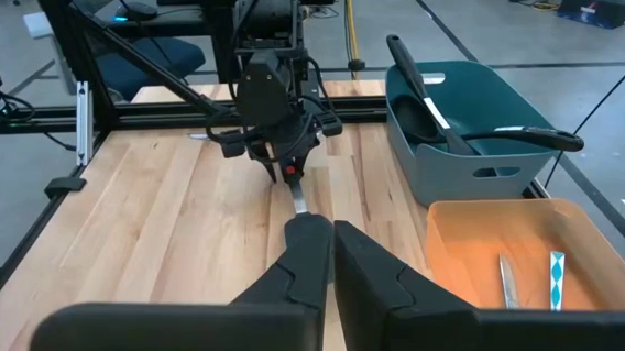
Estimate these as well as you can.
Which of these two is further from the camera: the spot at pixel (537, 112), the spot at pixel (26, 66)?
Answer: spot at pixel (26, 66)
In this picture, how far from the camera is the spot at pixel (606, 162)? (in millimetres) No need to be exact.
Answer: 1959
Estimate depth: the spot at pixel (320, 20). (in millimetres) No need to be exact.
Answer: 3737
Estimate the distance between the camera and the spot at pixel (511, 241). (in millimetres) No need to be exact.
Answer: 484
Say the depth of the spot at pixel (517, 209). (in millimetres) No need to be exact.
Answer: 463
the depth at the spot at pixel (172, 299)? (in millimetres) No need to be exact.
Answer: 423
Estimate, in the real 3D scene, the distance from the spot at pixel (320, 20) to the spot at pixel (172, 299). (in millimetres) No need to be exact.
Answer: 3770
